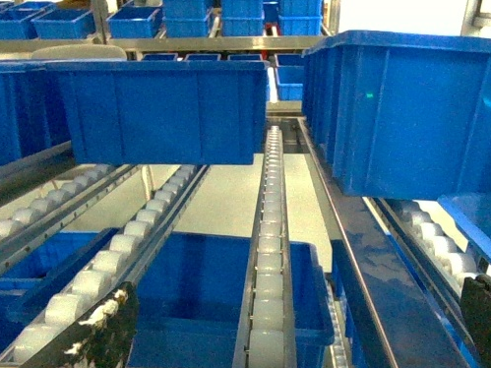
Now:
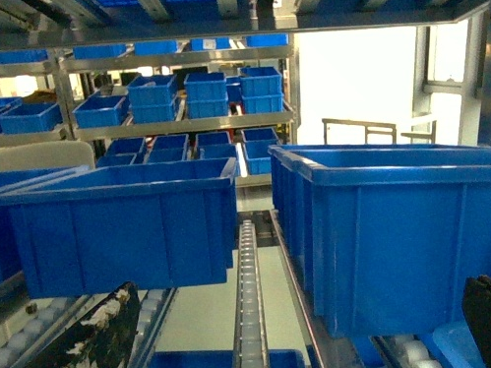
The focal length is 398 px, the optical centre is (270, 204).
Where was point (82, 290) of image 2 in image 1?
[122, 160]
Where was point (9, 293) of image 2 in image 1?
[57, 156]
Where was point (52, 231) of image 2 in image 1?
[97, 101]
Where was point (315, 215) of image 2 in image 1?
[343, 80]
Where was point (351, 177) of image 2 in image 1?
[381, 38]
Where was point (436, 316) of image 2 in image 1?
[444, 184]
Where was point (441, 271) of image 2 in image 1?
[454, 141]
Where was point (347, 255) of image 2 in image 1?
[369, 117]
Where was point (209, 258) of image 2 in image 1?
[238, 140]
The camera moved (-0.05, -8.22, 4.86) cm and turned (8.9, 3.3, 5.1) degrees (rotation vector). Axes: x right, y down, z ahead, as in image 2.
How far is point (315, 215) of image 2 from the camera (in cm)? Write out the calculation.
Match in image 1: (343, 80)
Lens distortion: small
Corrected for the turn = (343, 80) rotated by (-8.9, -3.3, -5.1) degrees = (309, 141)
Parallax in y = 141 - 215 = -74 px
Pixels from centre = 141 - 204 = -63 px
Depth = (focal length * move down - pixels from centre * move ahead) / parallax = (398 * (-8.22) - (-63) * 4.86) / (-74) = (-3271.56 - (-306.18)) / (-74) = -2965.38 / (-74) = 40.1 cm
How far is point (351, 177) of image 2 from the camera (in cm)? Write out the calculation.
Match in image 1: (381, 38)
Lens distortion: small
Corrected for the turn = (381, 38) rotated by (-8.9, -3.3, -5.1) degrees = (340, 101)
Parallax in y = 101 - 177 = -76 px
Pixels from centre = 101 - 204 = -103 px
Depth = (focal length * move down - pixels from centre * move ahead) / parallax = (398 * (-8.22) - (-103) * 4.86) / (-76) = (-3271.56 - (-500.58)) / (-76) = -2770.98 / (-76) = 36.5 cm
